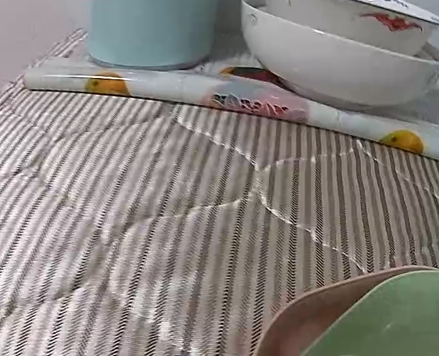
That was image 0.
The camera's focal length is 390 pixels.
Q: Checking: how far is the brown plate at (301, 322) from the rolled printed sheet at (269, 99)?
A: 19 cm
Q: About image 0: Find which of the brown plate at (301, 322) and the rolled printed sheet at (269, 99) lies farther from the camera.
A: The rolled printed sheet
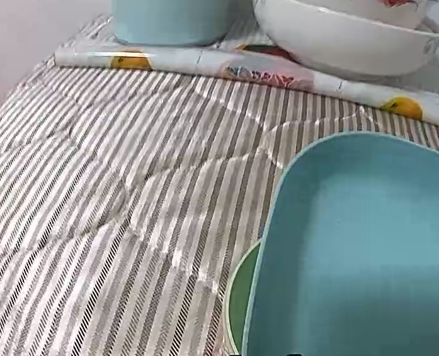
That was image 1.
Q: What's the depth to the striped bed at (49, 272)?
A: 20 cm
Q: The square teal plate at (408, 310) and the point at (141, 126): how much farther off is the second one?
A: 16 cm
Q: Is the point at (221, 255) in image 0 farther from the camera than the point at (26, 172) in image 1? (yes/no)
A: No
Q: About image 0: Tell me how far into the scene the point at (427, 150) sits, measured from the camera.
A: 29 cm
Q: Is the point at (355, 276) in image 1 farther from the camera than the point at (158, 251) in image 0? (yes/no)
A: No
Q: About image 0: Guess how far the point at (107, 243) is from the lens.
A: 21 cm
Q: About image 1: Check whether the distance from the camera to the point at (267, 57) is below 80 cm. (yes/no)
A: Yes
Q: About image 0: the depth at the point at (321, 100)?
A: 31 cm
